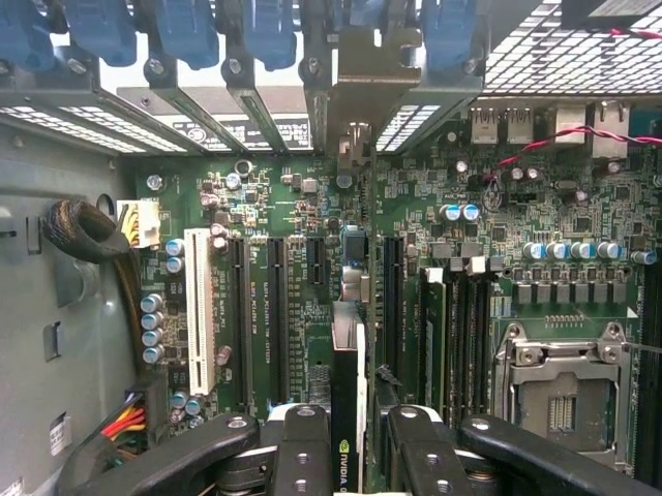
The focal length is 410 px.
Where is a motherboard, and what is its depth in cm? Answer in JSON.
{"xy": [498, 305], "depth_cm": 22.1}
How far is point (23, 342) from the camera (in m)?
0.14
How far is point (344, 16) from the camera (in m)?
0.10
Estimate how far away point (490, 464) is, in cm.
9.3
